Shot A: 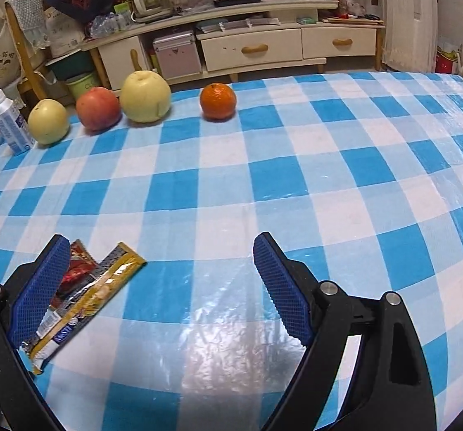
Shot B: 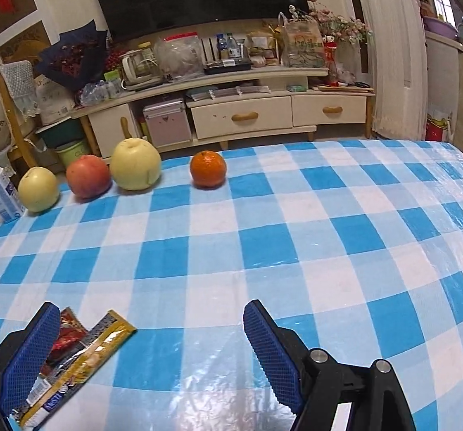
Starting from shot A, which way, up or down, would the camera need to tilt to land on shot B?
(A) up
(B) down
A

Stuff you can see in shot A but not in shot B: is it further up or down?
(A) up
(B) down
B

